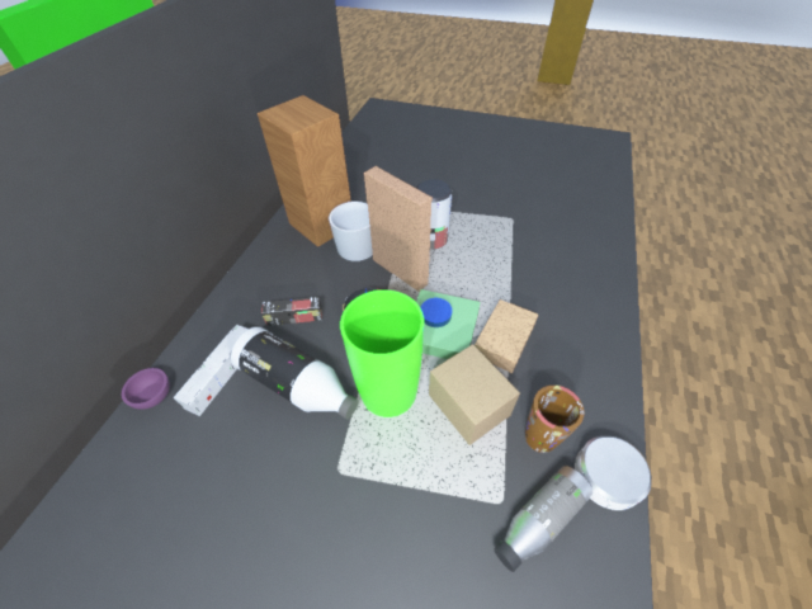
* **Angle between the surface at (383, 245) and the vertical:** 0°
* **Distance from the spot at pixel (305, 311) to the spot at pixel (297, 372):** 15.0 centimetres
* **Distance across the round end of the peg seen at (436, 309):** 5.2 centimetres
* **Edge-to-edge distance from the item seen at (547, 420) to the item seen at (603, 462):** 2.5 centimetres
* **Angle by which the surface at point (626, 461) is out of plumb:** 90°
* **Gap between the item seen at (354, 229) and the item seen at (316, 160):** 1.2 centimetres
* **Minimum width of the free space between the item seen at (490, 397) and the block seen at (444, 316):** 1.0 centimetres
